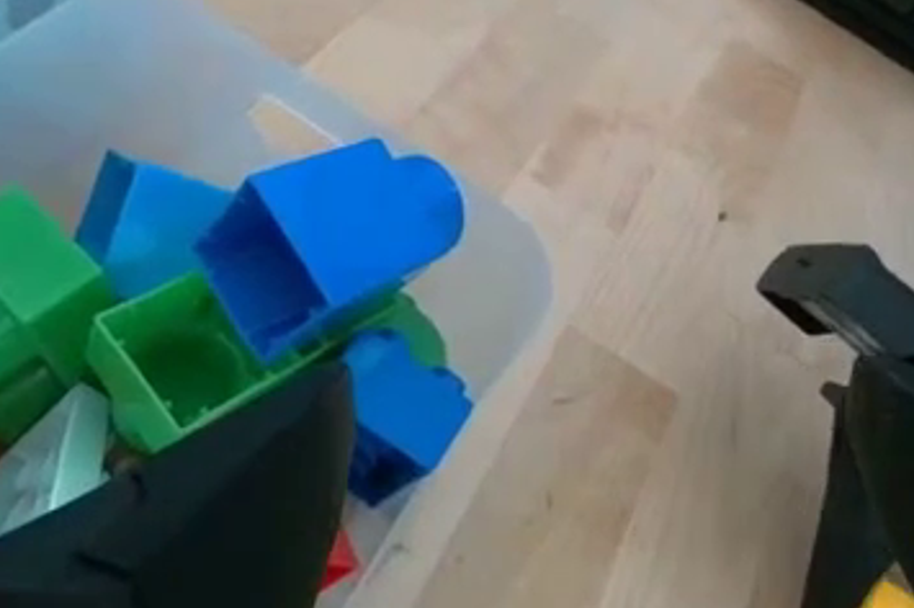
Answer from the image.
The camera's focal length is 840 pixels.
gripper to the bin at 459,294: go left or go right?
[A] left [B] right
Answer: [A] left
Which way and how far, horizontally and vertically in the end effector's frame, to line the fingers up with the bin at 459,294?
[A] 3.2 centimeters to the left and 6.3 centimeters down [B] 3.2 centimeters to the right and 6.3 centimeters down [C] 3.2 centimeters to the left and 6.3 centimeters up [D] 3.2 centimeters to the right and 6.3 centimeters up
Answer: [A] 3.2 centimeters to the left and 6.3 centimeters down
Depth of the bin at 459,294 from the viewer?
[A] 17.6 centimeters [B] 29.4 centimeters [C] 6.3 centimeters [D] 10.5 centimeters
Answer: [B] 29.4 centimeters
